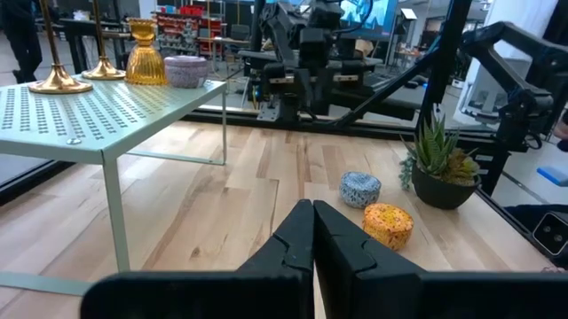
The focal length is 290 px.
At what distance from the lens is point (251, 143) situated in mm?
650

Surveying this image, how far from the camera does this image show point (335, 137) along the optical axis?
0.715 metres

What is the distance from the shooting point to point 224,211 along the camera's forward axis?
0.429 metres

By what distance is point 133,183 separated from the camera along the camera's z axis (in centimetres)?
47.7

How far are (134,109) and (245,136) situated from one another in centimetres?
37.6

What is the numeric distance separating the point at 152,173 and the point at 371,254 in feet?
1.690

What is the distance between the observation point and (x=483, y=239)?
401 millimetres

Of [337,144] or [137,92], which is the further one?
[337,144]

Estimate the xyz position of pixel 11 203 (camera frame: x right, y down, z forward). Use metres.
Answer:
(-0.392, 0.060, 0.407)

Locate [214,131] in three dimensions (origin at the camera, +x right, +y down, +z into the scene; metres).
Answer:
(-0.176, -0.073, 0.701)

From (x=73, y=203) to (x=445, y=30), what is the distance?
824 mm

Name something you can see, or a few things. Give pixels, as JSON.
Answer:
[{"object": "amber glass holder", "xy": [145, 53]}]

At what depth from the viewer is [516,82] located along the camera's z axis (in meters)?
0.688

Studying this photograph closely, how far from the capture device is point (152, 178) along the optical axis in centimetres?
49.5

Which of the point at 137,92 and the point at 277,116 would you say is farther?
the point at 277,116

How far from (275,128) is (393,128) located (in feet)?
1.066

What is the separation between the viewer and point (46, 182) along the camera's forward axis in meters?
0.459

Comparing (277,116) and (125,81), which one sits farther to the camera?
(277,116)
